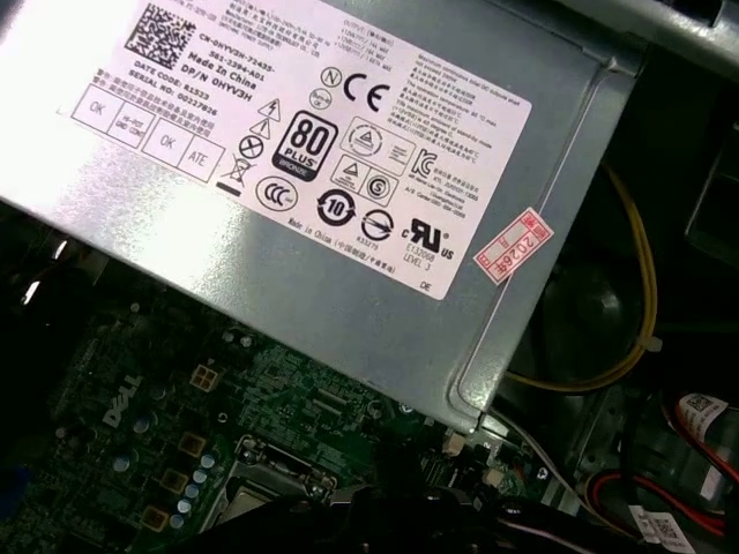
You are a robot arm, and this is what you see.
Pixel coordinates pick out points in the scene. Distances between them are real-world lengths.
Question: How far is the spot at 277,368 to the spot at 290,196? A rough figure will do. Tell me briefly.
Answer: The distance is about 15 cm.

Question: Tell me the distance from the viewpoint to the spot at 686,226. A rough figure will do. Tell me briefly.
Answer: Somewhere near 9 cm.

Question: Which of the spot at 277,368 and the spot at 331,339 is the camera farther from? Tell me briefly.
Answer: The spot at 277,368.

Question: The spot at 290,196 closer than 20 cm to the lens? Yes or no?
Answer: Yes.

